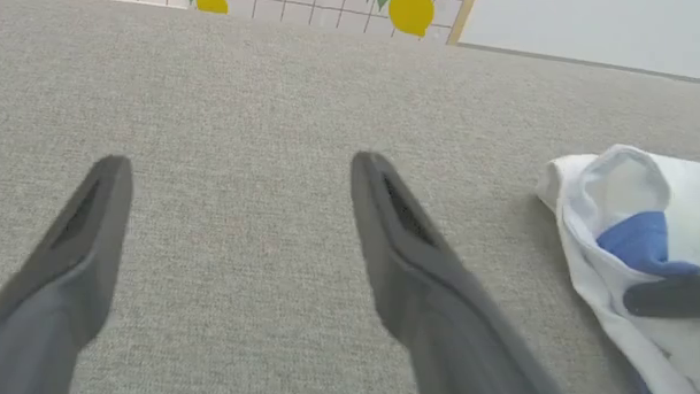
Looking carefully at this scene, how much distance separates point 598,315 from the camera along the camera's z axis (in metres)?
0.27

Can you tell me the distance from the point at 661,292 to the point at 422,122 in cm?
14.9

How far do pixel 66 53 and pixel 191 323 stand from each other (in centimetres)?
20.4

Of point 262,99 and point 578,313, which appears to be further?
point 262,99

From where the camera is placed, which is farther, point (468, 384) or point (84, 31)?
point (84, 31)

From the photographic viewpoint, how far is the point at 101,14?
0.37 meters

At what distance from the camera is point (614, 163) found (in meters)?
0.29

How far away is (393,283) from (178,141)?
0.688 feet

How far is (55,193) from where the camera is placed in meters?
0.23

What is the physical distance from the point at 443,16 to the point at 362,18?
13.6cm

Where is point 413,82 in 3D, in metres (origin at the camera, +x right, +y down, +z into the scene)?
(0.041, -0.078, 0.390)

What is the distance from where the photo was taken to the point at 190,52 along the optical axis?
0.35 meters

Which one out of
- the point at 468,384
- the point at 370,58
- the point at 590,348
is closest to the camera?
the point at 468,384

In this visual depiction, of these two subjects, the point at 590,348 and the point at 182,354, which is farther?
the point at 590,348

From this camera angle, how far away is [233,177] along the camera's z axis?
0.873 ft

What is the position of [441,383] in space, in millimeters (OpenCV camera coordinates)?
(11, 23, 78)

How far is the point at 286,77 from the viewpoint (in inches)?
13.85

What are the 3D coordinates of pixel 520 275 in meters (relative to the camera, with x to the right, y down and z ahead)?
(0.072, 0.033, 0.274)

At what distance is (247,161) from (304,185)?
0.03 m

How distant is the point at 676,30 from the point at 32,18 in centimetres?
130.5

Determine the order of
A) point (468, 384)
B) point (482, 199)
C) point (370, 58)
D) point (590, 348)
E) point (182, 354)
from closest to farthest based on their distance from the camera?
point (468, 384)
point (182, 354)
point (590, 348)
point (482, 199)
point (370, 58)

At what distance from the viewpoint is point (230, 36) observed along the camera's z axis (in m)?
0.39

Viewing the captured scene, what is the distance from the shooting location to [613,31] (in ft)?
4.12
